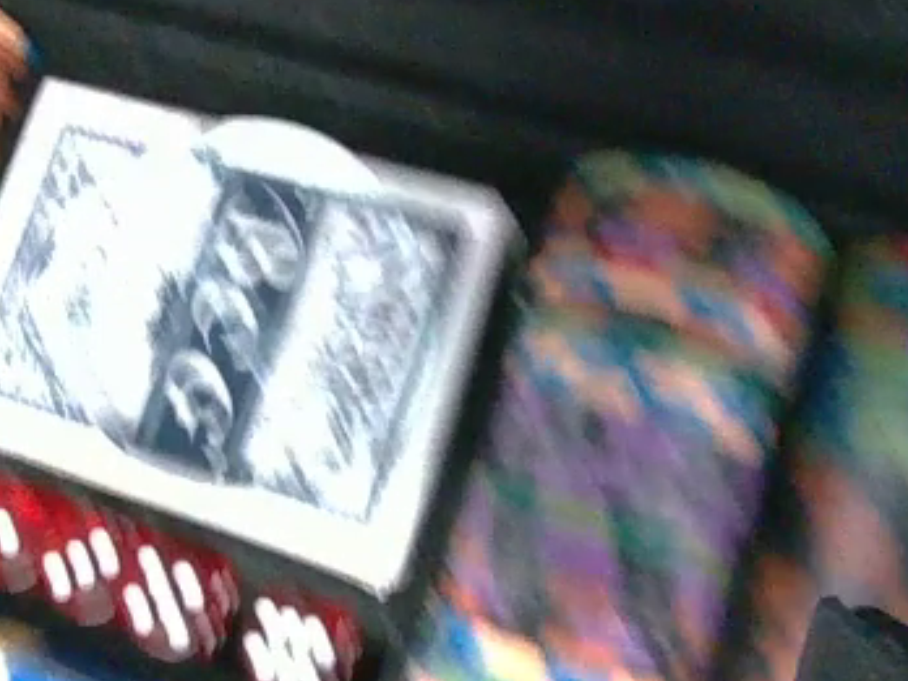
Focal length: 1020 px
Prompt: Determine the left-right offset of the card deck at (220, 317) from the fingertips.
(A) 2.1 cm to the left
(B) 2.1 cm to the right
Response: A

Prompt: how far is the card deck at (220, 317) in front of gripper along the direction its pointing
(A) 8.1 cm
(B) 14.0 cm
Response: A

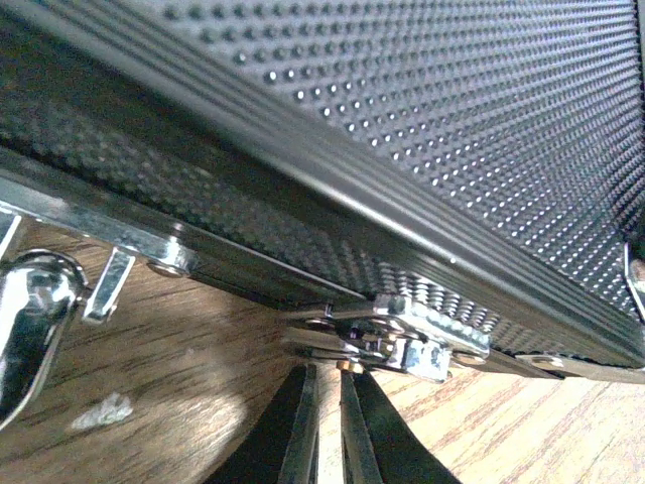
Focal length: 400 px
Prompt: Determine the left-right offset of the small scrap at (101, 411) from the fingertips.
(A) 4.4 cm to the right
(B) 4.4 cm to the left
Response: B

